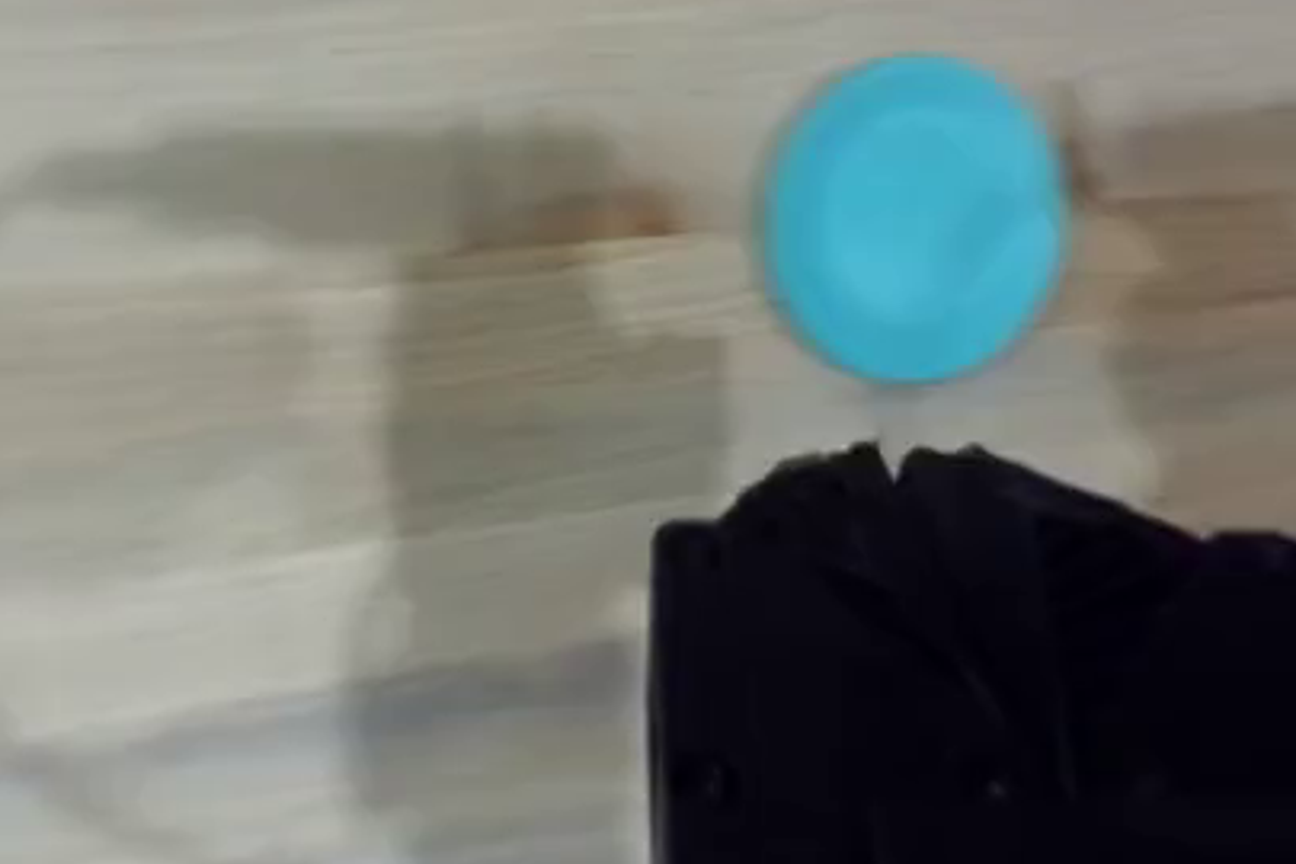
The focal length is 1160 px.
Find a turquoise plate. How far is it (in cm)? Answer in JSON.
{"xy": [913, 219], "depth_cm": 41.9}
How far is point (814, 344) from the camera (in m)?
0.414
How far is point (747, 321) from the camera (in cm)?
41.1
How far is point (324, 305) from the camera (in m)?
0.375
